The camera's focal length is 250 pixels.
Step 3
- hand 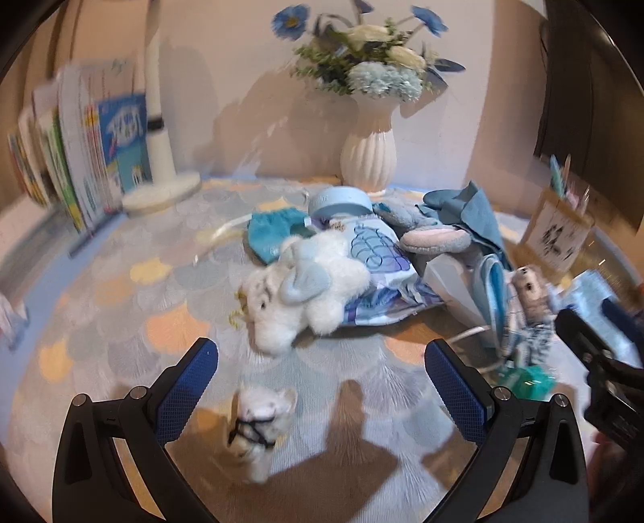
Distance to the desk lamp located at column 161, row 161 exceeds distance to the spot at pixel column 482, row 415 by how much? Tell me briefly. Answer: The gap is 285 millimeters.
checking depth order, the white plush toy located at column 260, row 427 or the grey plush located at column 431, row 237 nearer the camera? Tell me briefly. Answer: Pretty sure it's the white plush toy.
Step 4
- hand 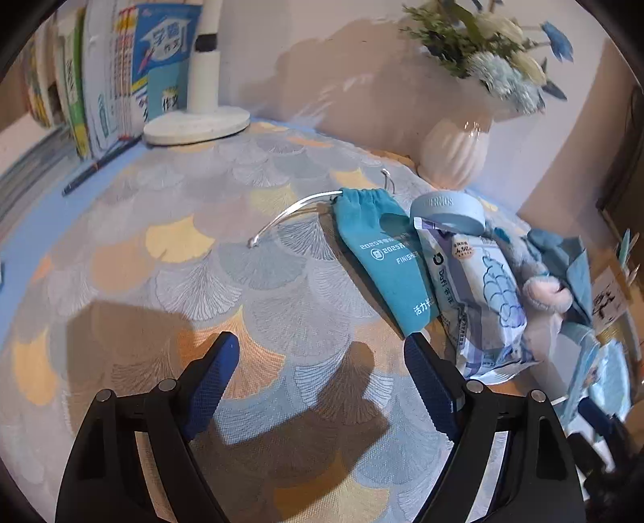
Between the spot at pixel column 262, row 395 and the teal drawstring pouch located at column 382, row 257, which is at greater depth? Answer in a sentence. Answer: The teal drawstring pouch located at column 382, row 257 is deeper.
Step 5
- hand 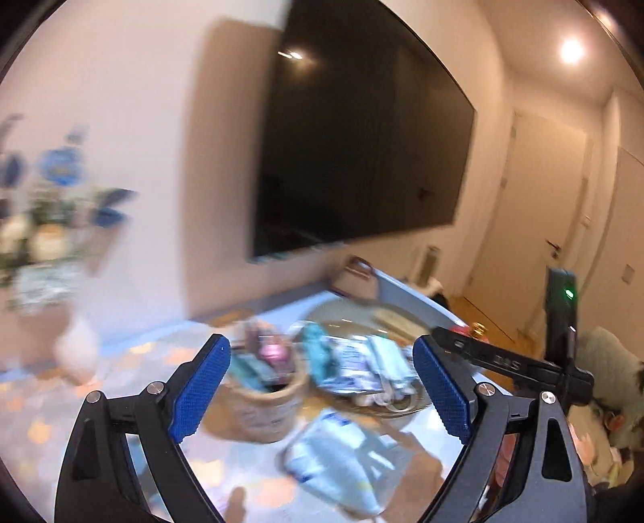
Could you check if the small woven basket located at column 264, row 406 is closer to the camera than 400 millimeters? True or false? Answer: true
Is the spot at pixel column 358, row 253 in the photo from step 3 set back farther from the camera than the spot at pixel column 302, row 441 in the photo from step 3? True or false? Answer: true
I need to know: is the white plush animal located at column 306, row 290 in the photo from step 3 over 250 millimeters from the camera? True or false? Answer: false
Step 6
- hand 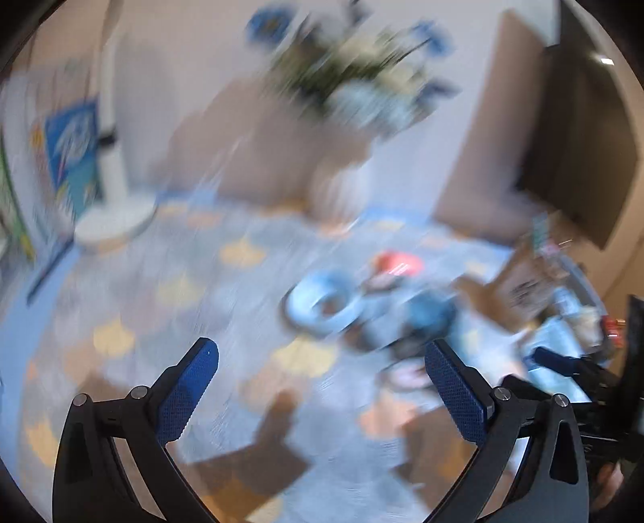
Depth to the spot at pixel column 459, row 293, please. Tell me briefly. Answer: 306 millimeters from the camera.
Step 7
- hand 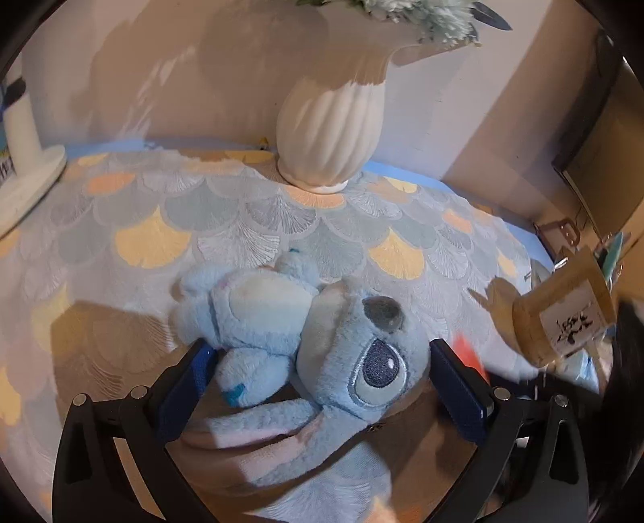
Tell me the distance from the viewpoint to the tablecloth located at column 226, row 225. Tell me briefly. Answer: Depth: 156 millimeters.
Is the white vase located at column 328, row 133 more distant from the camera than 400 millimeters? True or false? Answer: false
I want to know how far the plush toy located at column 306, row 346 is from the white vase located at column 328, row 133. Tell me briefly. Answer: Estimated: 146 millimeters.
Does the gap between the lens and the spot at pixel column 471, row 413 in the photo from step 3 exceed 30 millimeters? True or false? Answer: true
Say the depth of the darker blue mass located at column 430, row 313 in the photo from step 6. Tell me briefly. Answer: Maybe 202 millimeters.
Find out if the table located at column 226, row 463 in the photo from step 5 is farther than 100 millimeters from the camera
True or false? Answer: true
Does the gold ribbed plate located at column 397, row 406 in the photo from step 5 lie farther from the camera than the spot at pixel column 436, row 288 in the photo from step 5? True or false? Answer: false
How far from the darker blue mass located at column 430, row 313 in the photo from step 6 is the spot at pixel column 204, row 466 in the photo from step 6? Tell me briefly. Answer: Around 220 millimeters.
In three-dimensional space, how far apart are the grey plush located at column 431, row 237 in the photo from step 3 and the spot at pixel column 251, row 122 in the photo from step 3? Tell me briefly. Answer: It comes to 366 millimeters.
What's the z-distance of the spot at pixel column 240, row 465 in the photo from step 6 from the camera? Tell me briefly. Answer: 126 millimeters or so.
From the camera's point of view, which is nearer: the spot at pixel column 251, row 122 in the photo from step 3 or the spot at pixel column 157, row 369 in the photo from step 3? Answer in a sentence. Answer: Pretty sure it's the spot at pixel column 157, row 369 in the photo from step 3.
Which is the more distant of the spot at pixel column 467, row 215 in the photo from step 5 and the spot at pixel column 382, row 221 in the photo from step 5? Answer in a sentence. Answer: The spot at pixel column 467, row 215 in the photo from step 5 is more distant.
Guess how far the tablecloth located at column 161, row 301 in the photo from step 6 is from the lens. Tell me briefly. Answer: Depth: 207 millimeters.
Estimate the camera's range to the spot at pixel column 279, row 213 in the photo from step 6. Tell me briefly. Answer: About 354 millimeters from the camera.
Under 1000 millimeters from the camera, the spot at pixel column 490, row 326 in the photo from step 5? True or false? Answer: false
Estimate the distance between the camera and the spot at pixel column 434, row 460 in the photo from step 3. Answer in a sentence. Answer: The spot at pixel column 434, row 460 in the photo from step 3 sits about 102 millimeters away.
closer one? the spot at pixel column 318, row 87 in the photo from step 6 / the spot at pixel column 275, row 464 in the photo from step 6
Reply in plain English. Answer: The spot at pixel column 275, row 464 in the photo from step 6.
